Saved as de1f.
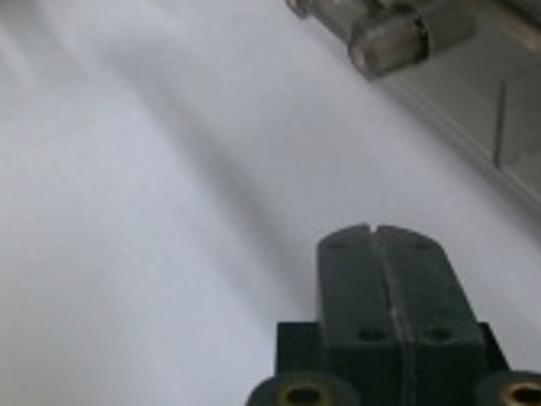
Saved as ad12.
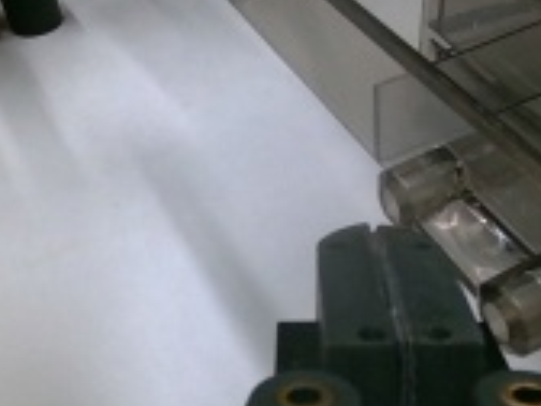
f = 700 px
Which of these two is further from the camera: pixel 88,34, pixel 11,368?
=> Pixel 88,34
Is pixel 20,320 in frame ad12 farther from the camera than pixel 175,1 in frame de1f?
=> Nope
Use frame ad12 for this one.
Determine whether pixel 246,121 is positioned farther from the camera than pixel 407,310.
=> Yep
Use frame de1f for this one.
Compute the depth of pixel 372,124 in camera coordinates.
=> 0.235 meters
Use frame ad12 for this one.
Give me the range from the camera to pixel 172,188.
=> 0.241 meters
